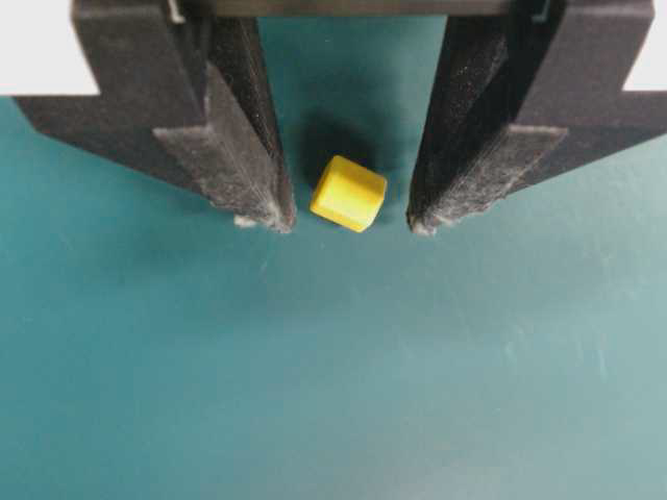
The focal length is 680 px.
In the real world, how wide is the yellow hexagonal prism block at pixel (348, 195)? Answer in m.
0.017 m
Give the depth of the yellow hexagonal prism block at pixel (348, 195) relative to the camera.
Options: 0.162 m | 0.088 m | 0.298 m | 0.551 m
0.162 m
